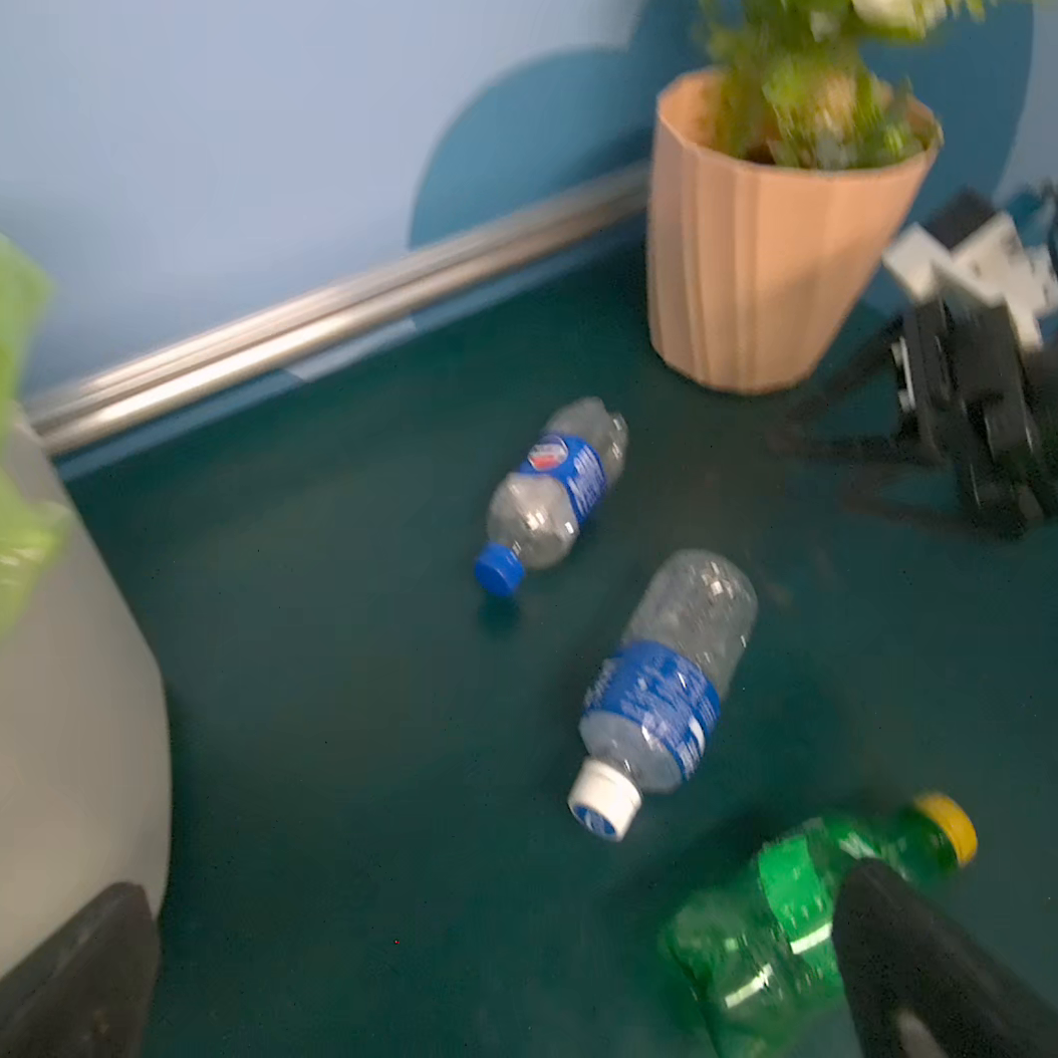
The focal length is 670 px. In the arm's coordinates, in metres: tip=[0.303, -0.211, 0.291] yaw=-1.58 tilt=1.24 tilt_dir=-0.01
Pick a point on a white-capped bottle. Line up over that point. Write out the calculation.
White-capped bottle: at (652, 704)
Where the gripper would land: below the image
Offset right in the image ≈ 0.091 m
Offset up in the image ≈ 0.146 m
Image right, in the arm's axes = (cos(yaw), sin(yaw)) = (cos(-1.58), sin(-1.58)) = (-0.009, -1.000)
Image up, in the arm's axes = (-sin(yaw), cos(yaw)) = (1.000, -0.009)
Move = offset right × image right + offset up × image up = 0.091 × (-0.009, -1.000) + 0.146 × (1.000, -0.009) = (0.145, -0.092) m
New position = tip + move = (0.303, -0.211) + (0.145, -0.092) = (0.448, -0.303) m
Distance to move = √(0.145² + (-0.092)²) = 0.172 m
Lined up before the move (within 0.02 m)? 0.172 ≥ 0.02, so no
